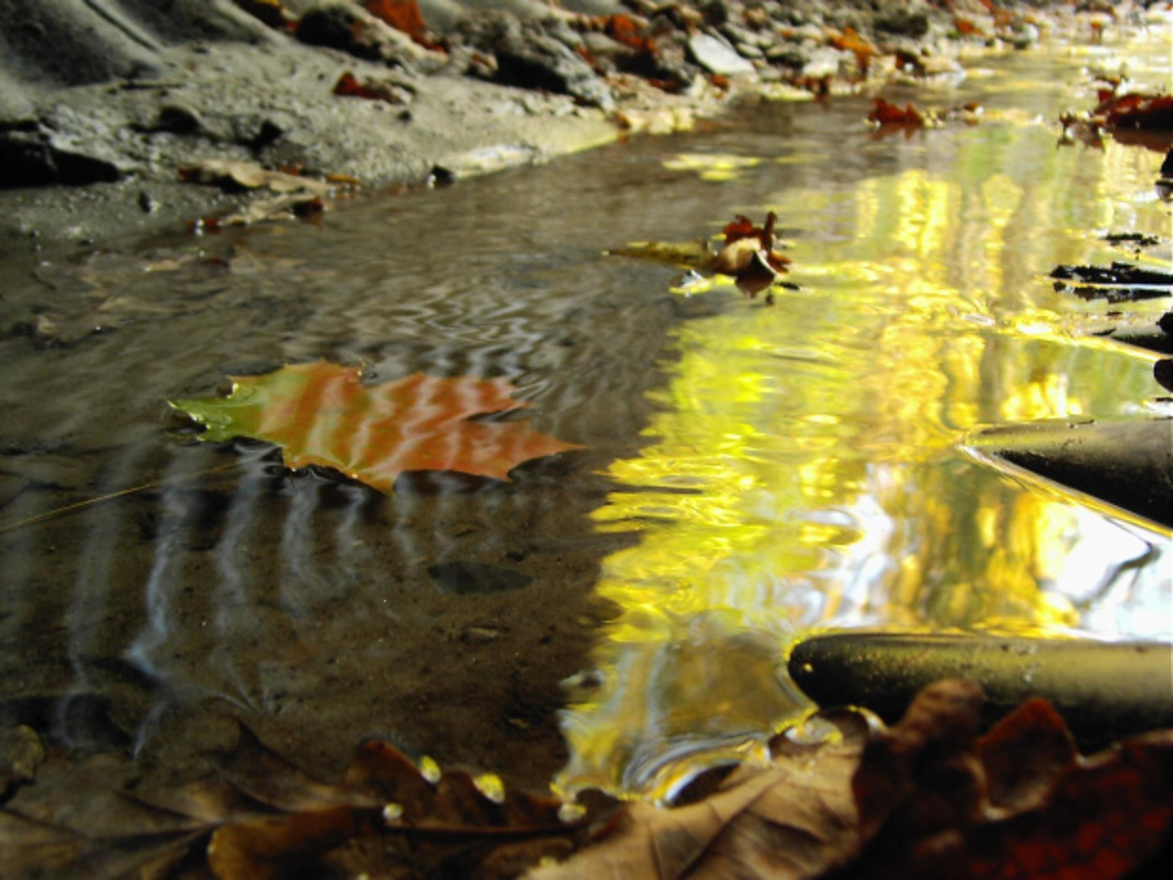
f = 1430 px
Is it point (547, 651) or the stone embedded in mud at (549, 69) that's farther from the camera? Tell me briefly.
The stone embedded in mud at (549, 69) sits farther back.
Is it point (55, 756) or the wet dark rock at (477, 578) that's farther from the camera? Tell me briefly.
The wet dark rock at (477, 578) sits farther back.
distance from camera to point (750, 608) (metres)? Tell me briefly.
Somewhere near 0.377 meters.
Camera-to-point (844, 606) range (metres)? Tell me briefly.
Roughly 0.375 meters from the viewpoint.
